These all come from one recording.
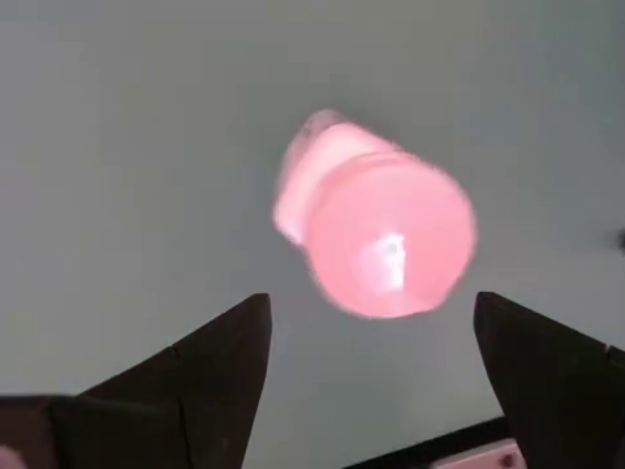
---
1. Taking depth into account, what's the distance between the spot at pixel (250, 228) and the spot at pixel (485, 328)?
About 117mm
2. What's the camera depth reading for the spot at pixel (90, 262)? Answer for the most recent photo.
About 187mm
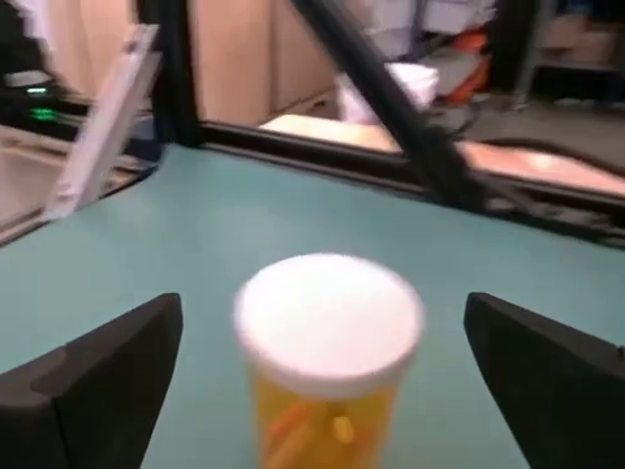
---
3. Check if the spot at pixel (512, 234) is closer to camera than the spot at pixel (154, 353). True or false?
False
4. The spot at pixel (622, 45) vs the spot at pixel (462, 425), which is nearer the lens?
The spot at pixel (462, 425)
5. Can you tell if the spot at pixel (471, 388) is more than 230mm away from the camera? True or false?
False
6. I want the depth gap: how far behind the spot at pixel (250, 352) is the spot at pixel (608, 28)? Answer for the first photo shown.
About 84mm
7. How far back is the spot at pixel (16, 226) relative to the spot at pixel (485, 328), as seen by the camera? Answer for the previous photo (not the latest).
About 80mm
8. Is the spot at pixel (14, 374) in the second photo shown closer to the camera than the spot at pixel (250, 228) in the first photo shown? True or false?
True
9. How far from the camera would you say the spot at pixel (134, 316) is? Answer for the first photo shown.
About 201mm
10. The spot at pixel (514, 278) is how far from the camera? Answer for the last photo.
About 207mm
